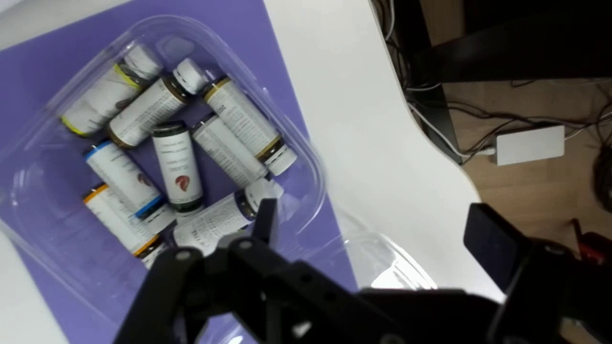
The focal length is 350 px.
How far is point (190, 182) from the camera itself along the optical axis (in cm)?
25.2

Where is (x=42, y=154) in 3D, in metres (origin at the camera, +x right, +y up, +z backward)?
(-0.207, 0.015, -0.274)

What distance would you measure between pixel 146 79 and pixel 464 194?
0.254 metres

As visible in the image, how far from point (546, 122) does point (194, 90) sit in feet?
3.448

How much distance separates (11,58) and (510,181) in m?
1.139

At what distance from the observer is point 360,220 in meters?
0.286

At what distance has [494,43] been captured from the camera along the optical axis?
0.560m

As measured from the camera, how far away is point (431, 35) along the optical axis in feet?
2.959

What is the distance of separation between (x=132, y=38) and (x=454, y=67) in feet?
2.167

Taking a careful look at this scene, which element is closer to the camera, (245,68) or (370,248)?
(245,68)

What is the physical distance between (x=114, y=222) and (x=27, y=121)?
0.344ft

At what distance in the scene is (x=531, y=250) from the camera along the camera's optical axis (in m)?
0.117

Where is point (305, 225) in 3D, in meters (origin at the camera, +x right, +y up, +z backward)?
(-0.002, -0.042, -0.286)

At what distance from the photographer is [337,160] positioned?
274 millimetres

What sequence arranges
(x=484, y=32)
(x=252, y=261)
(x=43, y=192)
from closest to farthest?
1. (x=252, y=261)
2. (x=43, y=192)
3. (x=484, y=32)

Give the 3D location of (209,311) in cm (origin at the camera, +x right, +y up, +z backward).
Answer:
(-3.2, -4.5, -11.4)

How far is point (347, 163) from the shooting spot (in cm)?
27.5

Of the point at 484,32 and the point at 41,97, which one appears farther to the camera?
the point at 484,32

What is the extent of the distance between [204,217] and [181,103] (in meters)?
0.082

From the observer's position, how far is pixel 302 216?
285mm

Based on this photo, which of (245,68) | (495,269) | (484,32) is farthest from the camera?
(484,32)

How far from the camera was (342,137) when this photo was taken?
0.270m
